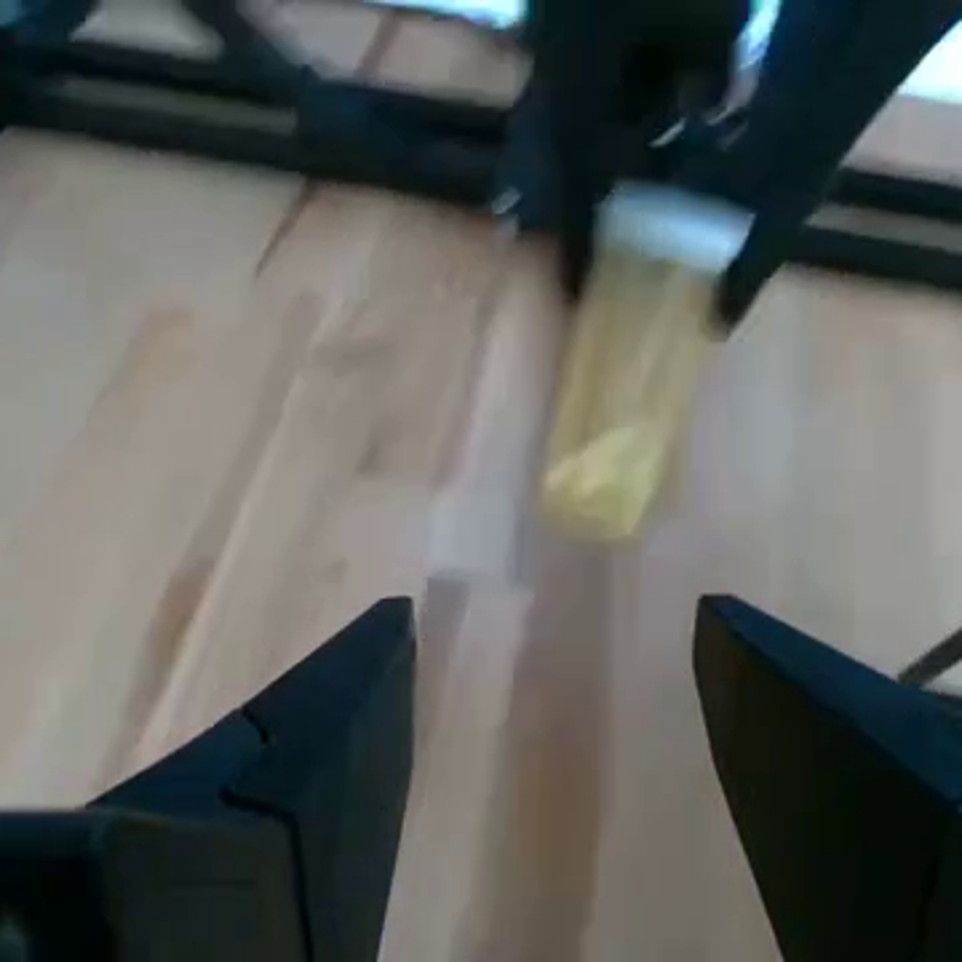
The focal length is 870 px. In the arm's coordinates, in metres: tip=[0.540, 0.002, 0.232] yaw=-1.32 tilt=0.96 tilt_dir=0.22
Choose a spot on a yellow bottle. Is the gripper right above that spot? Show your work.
Yellow bottle: pixel (629, 402)
Going straight down, the gripper lands at: (491, 909)
Gap right in the image ~ 0.016 m
Gap up in the image ~ 0.054 m
Image right, in the arm's axes = (cos(yaw), sin(yaw)) = (cos(-1.32), sin(-1.32)) = (0.248, -0.969)
Image up, in the arm's axes = (-sin(yaw), cos(yaw)) = (0.969, 0.248)
Move = gap right * image right + gap up * image up = 0.016 * (0.248, -0.969) + 0.054 * (0.969, 0.248) = (0.056, -0.002) m
Goal = tip + move = (0.540, 0.002) + (0.056, -0.002) = (0.596, 0.000) m
Distance to move = sqrt(0.056**2 + (-0.002)**2) = 0.056 m
Lined up (within 0.02 m)? 0.056 >= 0.02, so no
